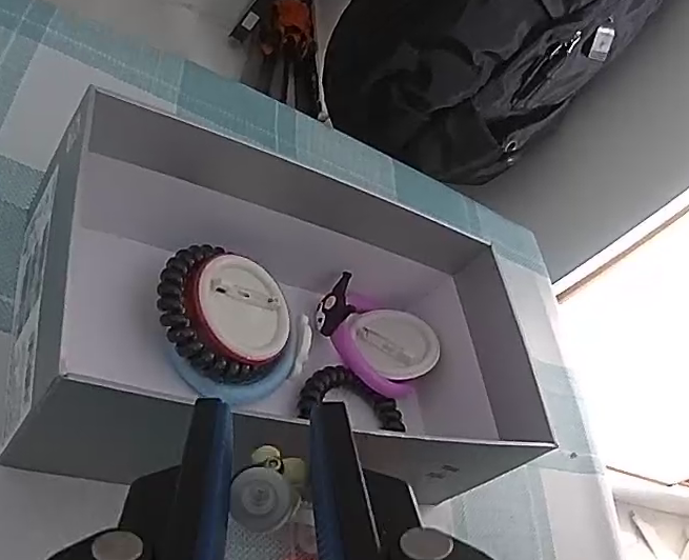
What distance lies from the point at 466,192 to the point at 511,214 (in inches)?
3.28

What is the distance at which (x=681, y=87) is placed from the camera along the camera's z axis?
0.496m

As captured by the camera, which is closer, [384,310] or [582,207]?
[384,310]

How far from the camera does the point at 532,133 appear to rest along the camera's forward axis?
57.9 cm

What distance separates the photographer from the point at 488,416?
258 mm

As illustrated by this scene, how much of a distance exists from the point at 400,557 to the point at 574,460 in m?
0.311

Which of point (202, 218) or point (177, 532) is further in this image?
point (202, 218)

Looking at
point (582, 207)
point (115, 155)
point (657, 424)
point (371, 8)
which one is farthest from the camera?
point (657, 424)

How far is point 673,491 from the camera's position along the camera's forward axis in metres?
1.166

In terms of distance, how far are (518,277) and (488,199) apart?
0.269m

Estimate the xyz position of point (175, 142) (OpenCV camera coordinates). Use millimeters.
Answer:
(-54, -44, 201)

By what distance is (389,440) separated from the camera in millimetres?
179

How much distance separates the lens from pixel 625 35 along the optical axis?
0.519m

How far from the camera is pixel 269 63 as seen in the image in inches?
45.45

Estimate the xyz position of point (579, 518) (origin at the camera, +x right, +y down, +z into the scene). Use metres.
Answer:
(0.133, 0.131, 0.327)

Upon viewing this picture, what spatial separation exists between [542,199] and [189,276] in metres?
0.469

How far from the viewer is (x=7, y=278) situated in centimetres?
19.2

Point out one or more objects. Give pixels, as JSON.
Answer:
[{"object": "dark coiled band", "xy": [352, 384]}]
